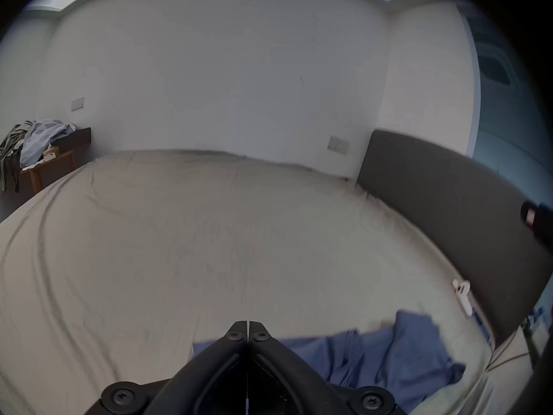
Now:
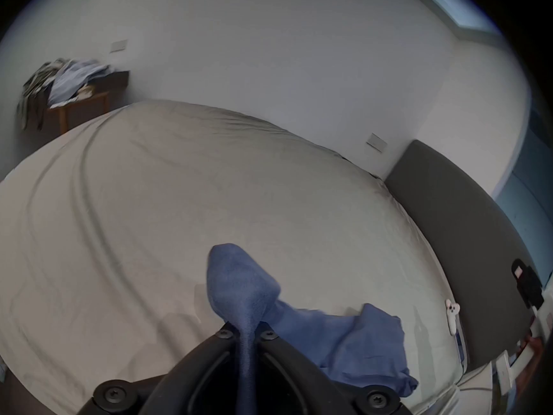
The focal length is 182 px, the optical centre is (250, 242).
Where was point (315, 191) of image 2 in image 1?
[269, 208]
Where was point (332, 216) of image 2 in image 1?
[288, 229]
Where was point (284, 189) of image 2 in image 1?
[230, 214]
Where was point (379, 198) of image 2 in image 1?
[351, 198]
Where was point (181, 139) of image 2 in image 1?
[131, 187]
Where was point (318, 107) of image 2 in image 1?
[271, 125]
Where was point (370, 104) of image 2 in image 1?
[321, 107]
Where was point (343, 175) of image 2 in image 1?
[306, 185]
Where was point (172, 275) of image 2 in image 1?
[100, 320]
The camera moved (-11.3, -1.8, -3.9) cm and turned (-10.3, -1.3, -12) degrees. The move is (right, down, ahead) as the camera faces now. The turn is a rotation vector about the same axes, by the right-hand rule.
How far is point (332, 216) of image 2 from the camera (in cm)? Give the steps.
In image 1: (288, 229)
Lens distortion: too large to triangulate
Depth by eye ≈ 49.2 cm
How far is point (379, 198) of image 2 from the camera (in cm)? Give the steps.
In image 1: (351, 198)
Lens distortion: too large to triangulate
Depth by eye ≈ 84.2 cm
